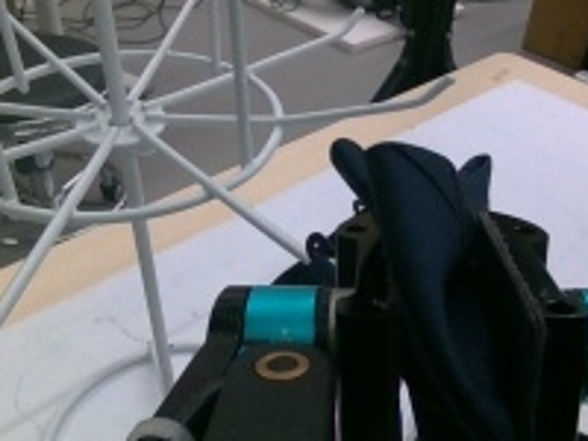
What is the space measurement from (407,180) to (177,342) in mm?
329

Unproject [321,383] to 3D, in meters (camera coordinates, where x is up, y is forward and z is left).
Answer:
(-0.017, 0.068, -0.003)

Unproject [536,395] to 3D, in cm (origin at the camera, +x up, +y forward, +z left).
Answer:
(-2.2, 7.7, -3.1)

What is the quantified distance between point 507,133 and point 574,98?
17.2 centimetres

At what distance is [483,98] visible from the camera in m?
0.68

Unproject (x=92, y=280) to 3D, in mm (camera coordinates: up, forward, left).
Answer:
(-41, 452, 135)

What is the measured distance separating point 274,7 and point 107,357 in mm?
2297

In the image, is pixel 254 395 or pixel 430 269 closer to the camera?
pixel 254 395

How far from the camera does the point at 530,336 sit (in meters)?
0.08

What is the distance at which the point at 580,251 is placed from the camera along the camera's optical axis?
48.1 cm

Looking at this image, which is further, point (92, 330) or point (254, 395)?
point (92, 330)

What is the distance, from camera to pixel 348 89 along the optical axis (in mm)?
2098

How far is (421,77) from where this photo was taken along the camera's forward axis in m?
1.58

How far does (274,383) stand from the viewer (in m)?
0.07

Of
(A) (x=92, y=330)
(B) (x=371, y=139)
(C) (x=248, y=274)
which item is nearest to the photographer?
(A) (x=92, y=330)

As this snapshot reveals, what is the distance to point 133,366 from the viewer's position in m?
0.39

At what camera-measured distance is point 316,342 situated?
8.5cm

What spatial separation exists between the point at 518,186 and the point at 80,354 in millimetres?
377

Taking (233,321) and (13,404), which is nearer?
(233,321)

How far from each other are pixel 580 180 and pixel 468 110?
148 millimetres

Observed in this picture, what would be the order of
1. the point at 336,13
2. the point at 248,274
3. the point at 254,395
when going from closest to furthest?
the point at 254,395
the point at 248,274
the point at 336,13

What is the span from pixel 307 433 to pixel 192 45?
235.6 cm

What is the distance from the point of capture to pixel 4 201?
0.586 feet
